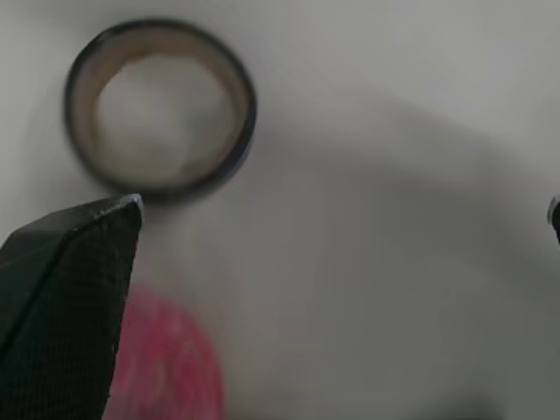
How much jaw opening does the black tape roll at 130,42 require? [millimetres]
43 mm.
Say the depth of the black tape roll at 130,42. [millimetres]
141 mm.
